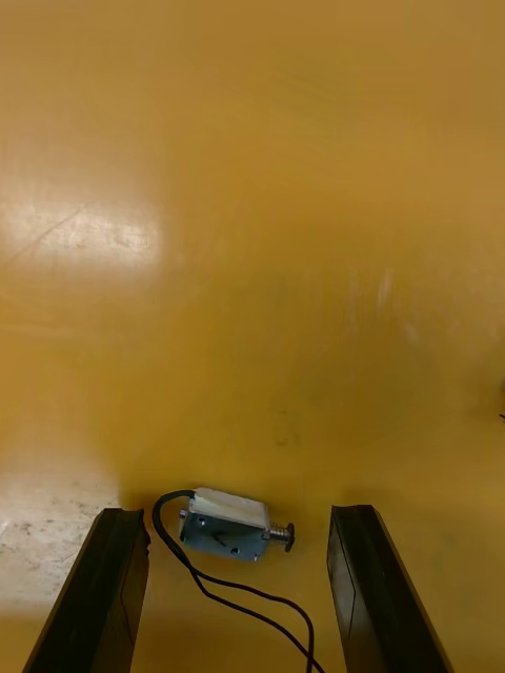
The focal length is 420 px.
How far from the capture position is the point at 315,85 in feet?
0.308

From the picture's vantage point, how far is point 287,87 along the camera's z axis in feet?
0.308

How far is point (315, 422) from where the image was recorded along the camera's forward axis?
0.106m

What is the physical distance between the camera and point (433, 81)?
95 millimetres

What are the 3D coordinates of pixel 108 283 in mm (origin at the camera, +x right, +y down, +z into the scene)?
(-32, -10, 99)

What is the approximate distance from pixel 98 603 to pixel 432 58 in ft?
0.438

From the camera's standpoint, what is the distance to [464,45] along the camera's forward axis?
94mm

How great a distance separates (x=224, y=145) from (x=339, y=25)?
0.121 feet

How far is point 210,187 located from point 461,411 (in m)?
0.085

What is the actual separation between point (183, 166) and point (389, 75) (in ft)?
0.170

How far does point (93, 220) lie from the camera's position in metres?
0.097

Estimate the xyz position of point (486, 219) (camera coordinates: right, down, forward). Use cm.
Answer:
(5.9, -2.6, 10.0)

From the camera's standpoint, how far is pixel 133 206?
0.097m

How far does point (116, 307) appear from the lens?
100 millimetres

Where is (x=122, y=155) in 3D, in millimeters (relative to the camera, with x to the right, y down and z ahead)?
(-28, -39, 95)

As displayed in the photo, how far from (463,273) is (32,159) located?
0.106 meters

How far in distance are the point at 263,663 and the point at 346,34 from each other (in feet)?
0.541

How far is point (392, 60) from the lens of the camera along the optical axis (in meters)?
0.094
